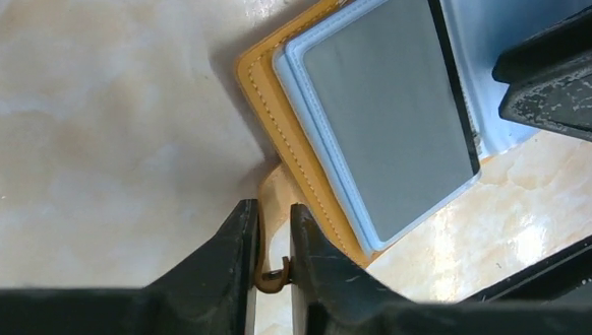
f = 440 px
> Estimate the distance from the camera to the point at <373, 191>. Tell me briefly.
Close to 168 mm.
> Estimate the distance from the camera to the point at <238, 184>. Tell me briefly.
Close to 156 mm.
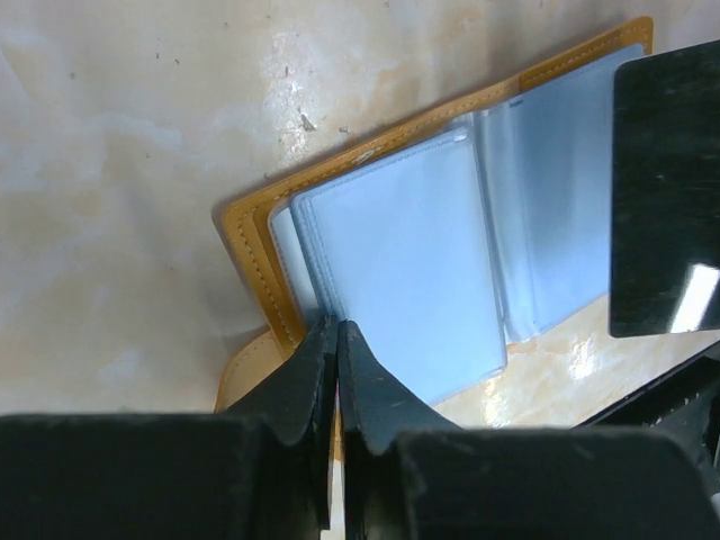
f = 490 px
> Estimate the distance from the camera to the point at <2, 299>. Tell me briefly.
Close to 109 mm.
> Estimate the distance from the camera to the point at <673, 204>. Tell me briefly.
Close to 132 mm.
